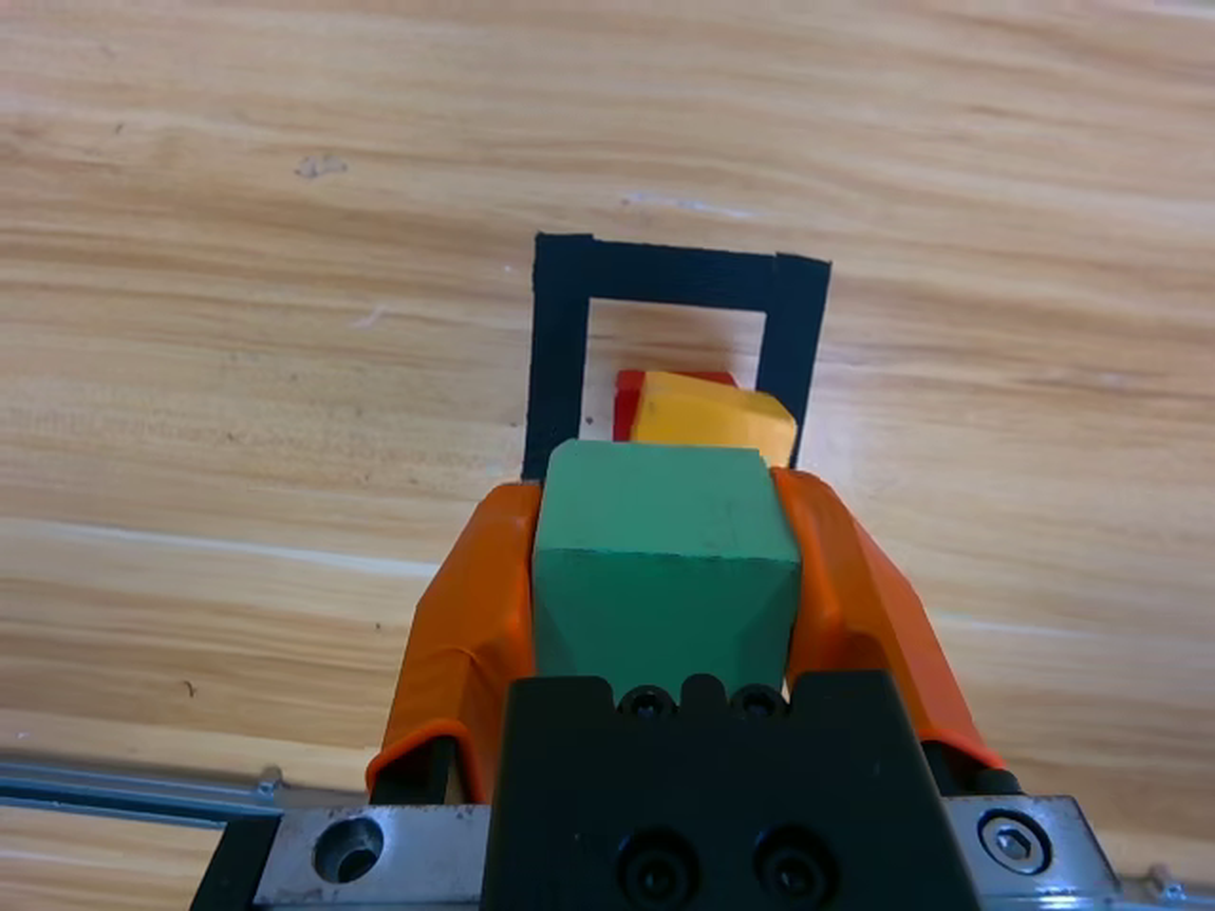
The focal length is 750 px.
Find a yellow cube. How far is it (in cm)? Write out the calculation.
Location: (686, 412)
Endpoints: (641, 405), (796, 433)
Size in pixels = sqrt((796 - 641)^2 + (433 - 405)^2) = 158 px
Actual size: about 4.1 cm
Distance from the camera = focal length * actual size / size in pixels = 750 * 4.1 / 158 = 19.5 cm
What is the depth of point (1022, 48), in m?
0.236
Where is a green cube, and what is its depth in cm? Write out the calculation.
Location: (665, 555)
Endpoints: (534, 566), (798, 579)
Size in pixels = sqrt((798 - 534)^2 + (579 - 566)^2) = 264 px
Actual size: about 4.0 cm
Distance from the camera = focal length * actual size / size in pixels = 750 * 4.0 / 264 = 11.4 cm
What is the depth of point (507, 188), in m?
0.255
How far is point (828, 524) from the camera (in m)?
0.117
